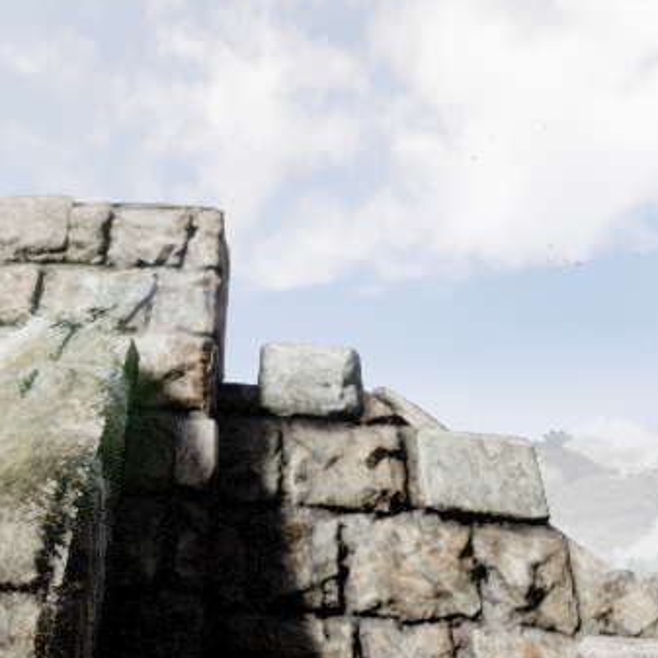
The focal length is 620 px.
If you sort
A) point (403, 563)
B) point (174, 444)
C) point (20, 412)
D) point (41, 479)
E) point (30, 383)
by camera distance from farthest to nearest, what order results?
1. point (403, 563)
2. point (174, 444)
3. point (30, 383)
4. point (20, 412)
5. point (41, 479)

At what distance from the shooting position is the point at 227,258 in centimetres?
408

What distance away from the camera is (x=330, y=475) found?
3004 mm

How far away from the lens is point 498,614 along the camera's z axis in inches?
114

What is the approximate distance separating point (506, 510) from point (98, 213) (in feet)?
8.00

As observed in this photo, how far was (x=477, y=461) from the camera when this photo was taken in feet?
10.1

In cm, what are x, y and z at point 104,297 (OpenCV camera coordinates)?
(-111, -15, 296)

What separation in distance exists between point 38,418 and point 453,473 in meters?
1.86

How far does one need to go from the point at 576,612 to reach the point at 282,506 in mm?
1301

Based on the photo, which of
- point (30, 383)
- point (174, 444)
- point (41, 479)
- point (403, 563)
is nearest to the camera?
point (41, 479)

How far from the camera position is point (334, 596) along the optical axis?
2.81 m

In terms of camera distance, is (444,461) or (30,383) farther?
(444,461)

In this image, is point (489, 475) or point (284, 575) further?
point (489, 475)

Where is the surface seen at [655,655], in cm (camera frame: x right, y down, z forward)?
(127, 129, 287)

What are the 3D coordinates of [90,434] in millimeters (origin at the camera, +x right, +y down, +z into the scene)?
(-837, 365, 2133)

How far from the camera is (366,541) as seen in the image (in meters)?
2.91

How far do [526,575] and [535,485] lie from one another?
378mm

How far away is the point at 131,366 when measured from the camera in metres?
2.65

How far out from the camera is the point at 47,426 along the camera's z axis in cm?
214

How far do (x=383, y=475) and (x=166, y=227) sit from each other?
161 centimetres

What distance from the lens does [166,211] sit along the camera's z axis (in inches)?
125

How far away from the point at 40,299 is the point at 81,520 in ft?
4.93

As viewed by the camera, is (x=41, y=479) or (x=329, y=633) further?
(x=329, y=633)
